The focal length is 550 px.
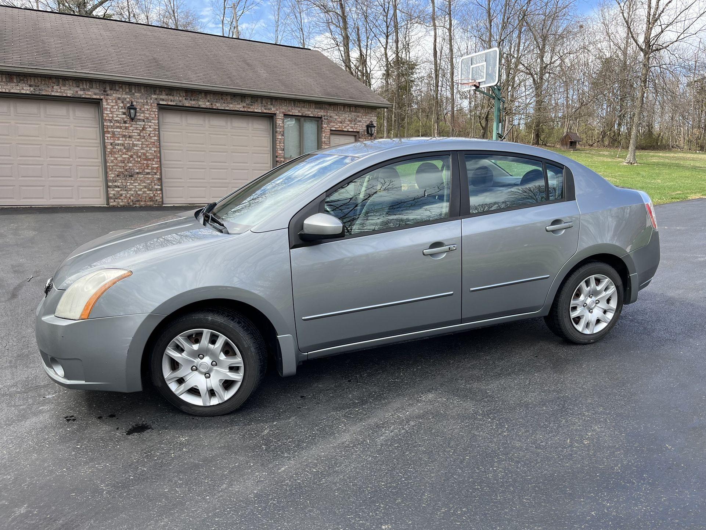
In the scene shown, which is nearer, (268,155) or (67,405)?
(67,405)

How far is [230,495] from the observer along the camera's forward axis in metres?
2.68

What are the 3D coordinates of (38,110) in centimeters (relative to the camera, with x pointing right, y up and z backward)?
(-787, 387, -1380)

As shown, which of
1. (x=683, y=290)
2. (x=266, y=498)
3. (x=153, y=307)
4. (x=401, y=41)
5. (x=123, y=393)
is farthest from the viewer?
(x=401, y=41)

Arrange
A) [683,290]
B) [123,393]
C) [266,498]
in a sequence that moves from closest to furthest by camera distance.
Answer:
[266,498] < [123,393] < [683,290]

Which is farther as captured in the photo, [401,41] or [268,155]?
[401,41]

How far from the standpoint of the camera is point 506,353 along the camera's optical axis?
14.9ft

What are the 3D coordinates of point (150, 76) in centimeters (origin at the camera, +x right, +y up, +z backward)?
(-545, 508, -1485)

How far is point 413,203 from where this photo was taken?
394cm

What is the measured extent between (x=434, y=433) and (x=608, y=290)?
231cm

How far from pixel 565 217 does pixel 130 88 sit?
534 inches

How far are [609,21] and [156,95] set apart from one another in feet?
107

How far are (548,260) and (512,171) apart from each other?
2.45 ft

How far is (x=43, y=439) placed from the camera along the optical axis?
321 cm

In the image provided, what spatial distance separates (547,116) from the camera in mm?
36375

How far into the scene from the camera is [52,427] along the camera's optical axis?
3.36 m

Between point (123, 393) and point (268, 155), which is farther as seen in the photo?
point (268, 155)

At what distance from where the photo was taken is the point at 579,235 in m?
4.39

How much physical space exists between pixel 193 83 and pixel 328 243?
13.4 m

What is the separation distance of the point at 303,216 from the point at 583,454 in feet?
7.08

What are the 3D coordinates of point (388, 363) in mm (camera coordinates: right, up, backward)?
(279, -774, -4340)

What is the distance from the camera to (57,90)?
45.1ft

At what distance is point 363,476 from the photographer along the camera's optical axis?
2836 millimetres
